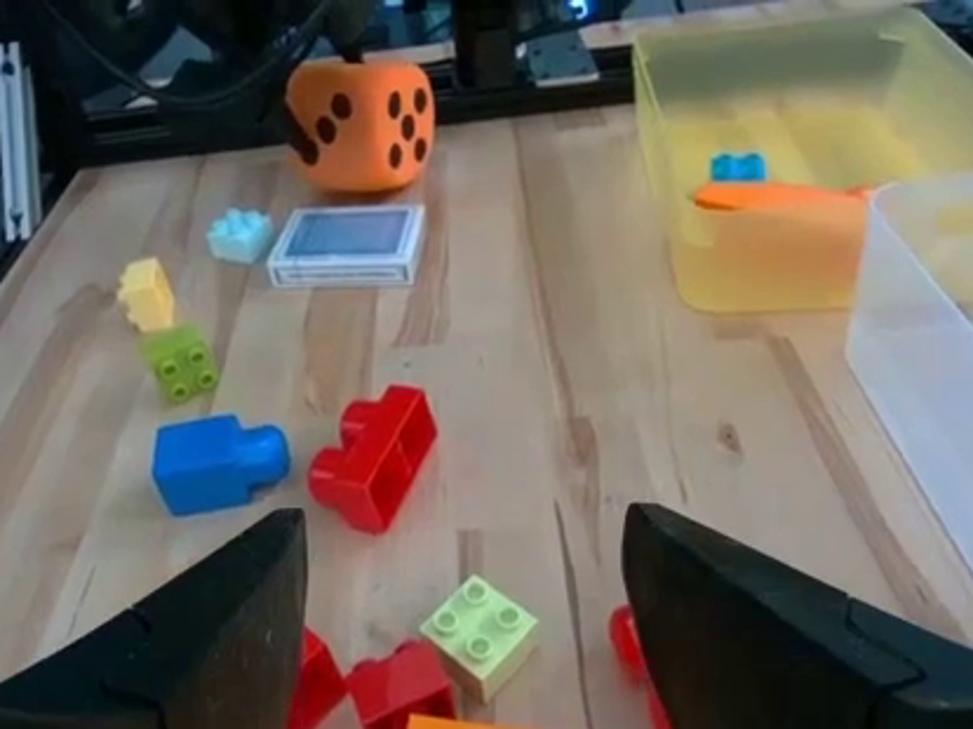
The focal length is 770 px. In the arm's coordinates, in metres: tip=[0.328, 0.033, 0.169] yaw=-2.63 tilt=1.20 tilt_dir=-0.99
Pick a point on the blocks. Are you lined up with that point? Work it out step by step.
Blocks: pixel (372, 455)
Going straight down, the gripper lands: below the picture
Error right in the picture ≈ -0.052 m
Error up in the picture ≈ 0.167 m
Picture right, in the arm's axes = (cos(yaw), sin(yaw)) = (cos(-2.63), sin(-2.63)) = (-0.872, -0.490)
Picture up, in the arm's axes = (-sin(yaw), cos(yaw)) = (0.490, -0.872)
Move = error right · picture right + error up · picture up = -0.052 · (-0.872, -0.490) + 0.167 · (0.490, -0.872) = (0.127, -0.120) m
New position = tip + move = (0.328, 0.033) + (0.127, -0.120) = (0.455, -0.087) m
Distance to move = √(0.127² + (-0.120)²) = 0.175 m
Lined up (within 0.02 m)? 0.175 ≥ 0.02, so no
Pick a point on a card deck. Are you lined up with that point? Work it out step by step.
Card deck: pixel (346, 243)
Going straight down, the gripper lands: below the picture
Error right in the picture ≈ -0.077 m
Error up in the picture ≈ 0.369 m
Picture right, in the arm's axes = (cos(yaw), sin(yaw)) = (cos(-2.63), sin(-2.63)) = (-0.872, -0.490)
Picture up, in the arm's axes = (-sin(yaw), cos(yaw)) = (0.490, -0.872)
Move = error right · picture right + error up · picture up = -0.077 · (-0.872, -0.490) + 0.369 · (0.490, -0.872) = (0.248, -0.284) m
New position = tip + move = (0.328, 0.033) + (0.248, -0.284) = (0.576, -0.251) m
Distance to move = √(0.248² + (-0.284)²) = 0.377 m
Lined up (within 0.02 m)? 0.377 ≥ 0.02, so no
